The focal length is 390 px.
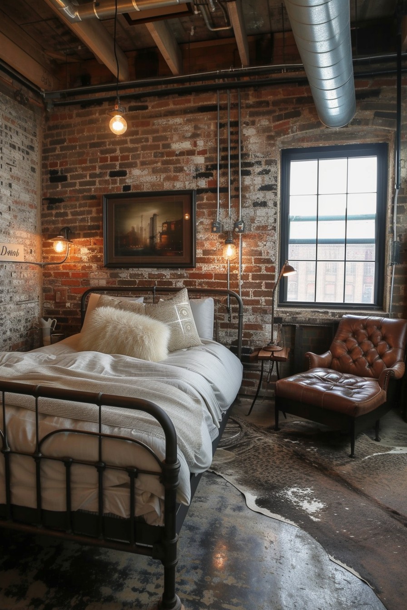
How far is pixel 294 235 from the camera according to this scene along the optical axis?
12.9 ft

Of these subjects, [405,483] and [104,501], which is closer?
[104,501]

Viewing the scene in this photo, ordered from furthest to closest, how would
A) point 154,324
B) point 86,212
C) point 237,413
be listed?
point 86,212 > point 237,413 > point 154,324

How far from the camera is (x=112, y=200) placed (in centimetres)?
414

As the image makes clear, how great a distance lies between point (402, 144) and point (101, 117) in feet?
9.78

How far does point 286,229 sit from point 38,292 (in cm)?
278

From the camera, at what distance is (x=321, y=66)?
103 inches

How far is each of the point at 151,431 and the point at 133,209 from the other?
3030 millimetres

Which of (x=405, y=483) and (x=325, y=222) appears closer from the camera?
(x=405, y=483)

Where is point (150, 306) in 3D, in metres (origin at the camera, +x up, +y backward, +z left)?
(-0.01, -3.29, 0.45)

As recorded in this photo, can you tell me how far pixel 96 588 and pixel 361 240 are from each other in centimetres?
343

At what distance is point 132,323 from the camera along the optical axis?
287cm

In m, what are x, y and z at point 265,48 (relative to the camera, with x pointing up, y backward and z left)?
(2.45, -3.75, -0.60)

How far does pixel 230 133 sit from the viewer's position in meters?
3.82

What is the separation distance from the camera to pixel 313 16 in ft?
7.04

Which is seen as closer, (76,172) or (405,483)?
(405,483)

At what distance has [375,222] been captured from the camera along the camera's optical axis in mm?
3729

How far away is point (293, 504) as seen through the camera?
2.17 m

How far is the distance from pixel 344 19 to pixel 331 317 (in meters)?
2.31

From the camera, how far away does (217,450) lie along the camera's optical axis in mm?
2818

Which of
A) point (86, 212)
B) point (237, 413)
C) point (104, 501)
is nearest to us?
point (104, 501)

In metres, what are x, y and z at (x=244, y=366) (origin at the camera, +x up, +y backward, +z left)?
(-0.61, -3.89, -0.40)

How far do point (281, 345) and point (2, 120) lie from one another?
3441 mm
